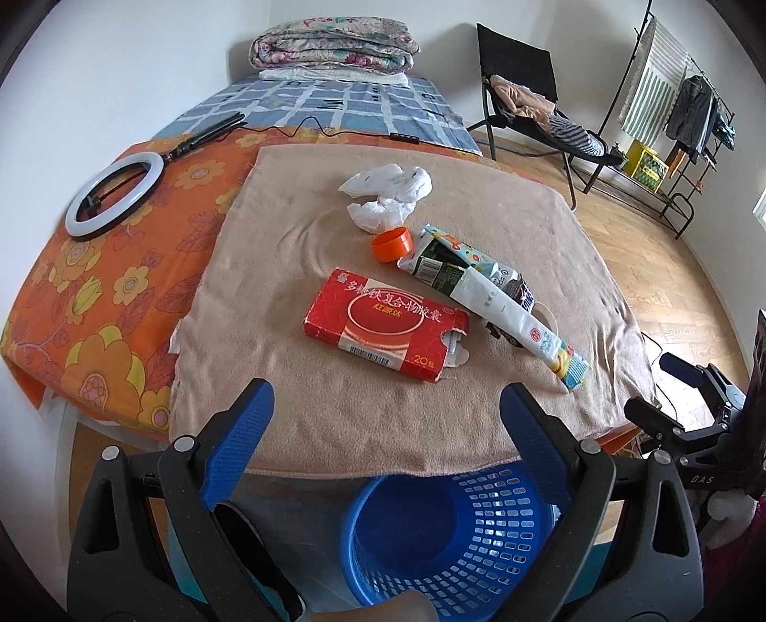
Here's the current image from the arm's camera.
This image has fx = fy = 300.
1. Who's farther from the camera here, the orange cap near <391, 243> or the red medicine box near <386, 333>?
The orange cap
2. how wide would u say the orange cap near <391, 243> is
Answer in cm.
4.7 centimeters
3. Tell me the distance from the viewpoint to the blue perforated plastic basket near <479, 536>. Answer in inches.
13.7 inches
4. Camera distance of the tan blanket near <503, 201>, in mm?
490 millimeters
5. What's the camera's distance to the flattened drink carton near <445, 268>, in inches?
12.4 inches
